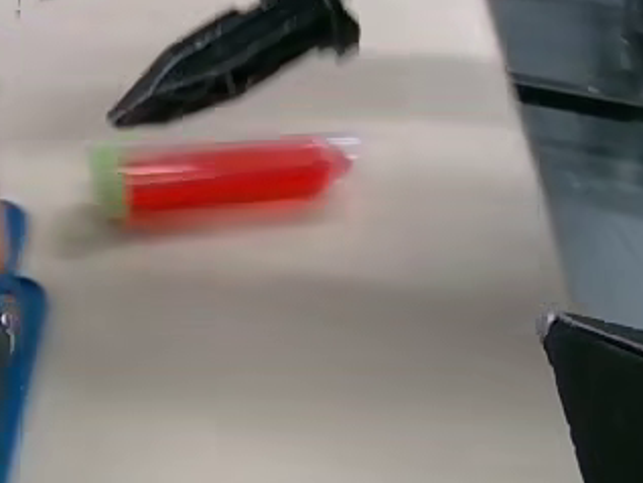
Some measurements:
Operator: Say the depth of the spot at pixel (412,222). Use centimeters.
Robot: 35.9
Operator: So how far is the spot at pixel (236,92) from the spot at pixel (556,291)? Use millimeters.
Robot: 155
